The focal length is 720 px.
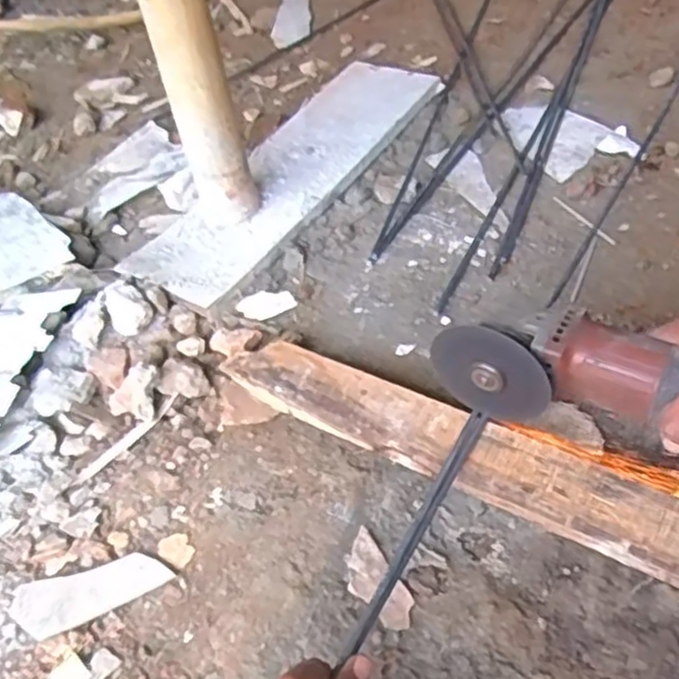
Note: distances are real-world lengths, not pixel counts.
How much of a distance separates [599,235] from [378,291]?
0.866 ft

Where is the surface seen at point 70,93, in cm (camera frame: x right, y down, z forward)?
(-44.0, -40.3, 117.4)

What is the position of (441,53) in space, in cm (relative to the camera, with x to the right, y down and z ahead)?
(16.0, -44.6, 111.9)

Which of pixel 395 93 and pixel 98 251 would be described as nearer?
pixel 98 251

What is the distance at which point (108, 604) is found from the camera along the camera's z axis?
22.66 inches

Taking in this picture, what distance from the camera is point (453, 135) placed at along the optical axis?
988mm

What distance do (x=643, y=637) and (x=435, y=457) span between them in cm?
20.2

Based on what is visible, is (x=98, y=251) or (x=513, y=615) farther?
(x=98, y=251)

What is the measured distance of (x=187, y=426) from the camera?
0.70 metres

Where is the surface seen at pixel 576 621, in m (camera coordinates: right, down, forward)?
(0.182, 0.216, 0.550)

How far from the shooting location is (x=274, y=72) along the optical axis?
44.47 inches

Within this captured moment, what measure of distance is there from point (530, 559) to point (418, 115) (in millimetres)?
659

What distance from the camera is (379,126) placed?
3.177 feet

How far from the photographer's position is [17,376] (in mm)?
707

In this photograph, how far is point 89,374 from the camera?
72.9 centimetres

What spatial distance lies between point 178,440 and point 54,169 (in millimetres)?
542

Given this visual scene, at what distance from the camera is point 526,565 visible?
0.58 meters

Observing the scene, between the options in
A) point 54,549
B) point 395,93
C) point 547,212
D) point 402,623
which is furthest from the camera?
point 395,93

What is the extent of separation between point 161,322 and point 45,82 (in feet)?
2.12

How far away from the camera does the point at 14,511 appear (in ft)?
2.08

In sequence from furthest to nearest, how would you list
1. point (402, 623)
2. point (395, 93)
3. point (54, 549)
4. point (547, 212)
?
point (395, 93) → point (547, 212) → point (54, 549) → point (402, 623)

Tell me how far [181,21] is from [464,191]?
0.40 meters

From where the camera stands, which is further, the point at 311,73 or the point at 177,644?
the point at 311,73
